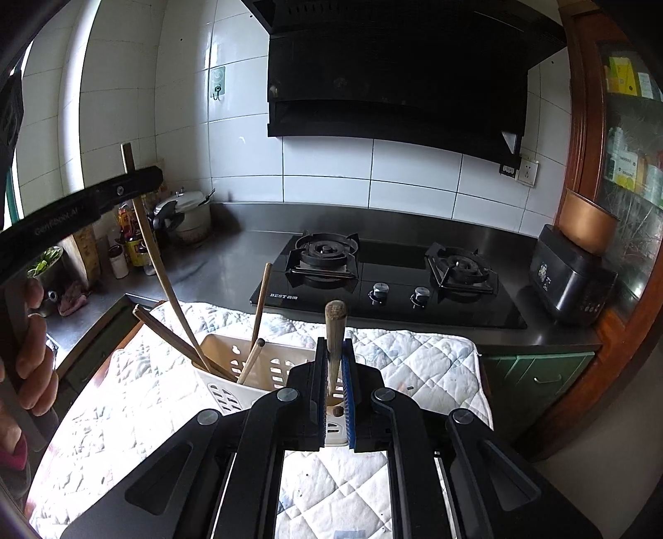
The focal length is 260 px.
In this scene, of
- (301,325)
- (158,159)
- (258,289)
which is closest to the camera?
(301,325)

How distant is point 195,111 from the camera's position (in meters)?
0.779

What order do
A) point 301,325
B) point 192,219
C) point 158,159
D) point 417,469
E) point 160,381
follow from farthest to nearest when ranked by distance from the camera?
point 158,159
point 192,219
point 301,325
point 160,381
point 417,469

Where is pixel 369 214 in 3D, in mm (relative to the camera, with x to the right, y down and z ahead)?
(142, -252, 917)

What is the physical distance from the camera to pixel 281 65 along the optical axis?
59.7 centimetres

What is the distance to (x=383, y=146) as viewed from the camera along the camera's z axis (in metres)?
0.793

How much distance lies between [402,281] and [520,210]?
0.646m

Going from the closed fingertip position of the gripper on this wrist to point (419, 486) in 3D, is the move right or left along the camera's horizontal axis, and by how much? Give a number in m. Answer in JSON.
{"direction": "right", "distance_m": 0.019}

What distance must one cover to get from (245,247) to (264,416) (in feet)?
2.883

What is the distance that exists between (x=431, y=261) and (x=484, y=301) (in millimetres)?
225

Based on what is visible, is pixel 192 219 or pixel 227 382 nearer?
pixel 227 382

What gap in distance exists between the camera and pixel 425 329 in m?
0.553

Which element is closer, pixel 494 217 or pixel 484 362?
pixel 484 362

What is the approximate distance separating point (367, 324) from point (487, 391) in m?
0.303

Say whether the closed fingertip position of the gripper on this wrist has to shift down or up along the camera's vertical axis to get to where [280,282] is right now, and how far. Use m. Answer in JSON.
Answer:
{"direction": "up", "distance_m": 0.035}

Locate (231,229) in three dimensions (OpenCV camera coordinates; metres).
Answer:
(-0.425, -0.228, 1.021)

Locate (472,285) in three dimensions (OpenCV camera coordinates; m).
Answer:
(0.421, 0.009, 0.674)

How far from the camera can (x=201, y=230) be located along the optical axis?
2.938 feet

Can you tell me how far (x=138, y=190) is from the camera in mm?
122

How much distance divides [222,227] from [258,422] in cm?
109.4

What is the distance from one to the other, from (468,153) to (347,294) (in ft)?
2.059

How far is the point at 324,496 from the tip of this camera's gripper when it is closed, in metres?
0.263

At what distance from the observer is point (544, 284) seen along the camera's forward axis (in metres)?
0.588

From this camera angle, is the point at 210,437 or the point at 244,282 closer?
the point at 210,437

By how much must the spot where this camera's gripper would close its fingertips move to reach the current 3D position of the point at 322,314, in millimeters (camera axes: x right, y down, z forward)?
(-21, 39, 459)

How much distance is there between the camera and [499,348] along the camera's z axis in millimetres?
505

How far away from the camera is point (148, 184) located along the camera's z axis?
5.07 inches
